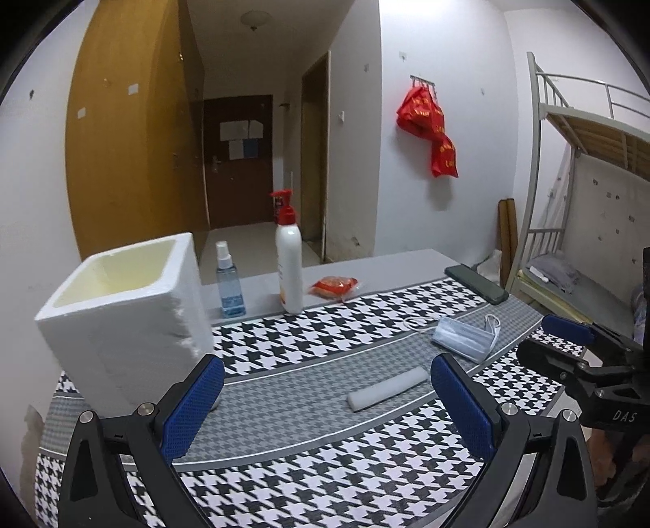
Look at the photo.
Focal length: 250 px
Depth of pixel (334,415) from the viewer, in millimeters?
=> Approx. 249 mm.
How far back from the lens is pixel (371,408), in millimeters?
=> Approx. 255 mm.
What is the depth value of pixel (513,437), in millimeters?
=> Approx. 49 mm.
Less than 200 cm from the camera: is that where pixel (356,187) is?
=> Yep.
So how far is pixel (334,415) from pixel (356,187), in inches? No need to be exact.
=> Approx. 62 in.
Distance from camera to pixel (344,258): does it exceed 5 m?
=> Nope.
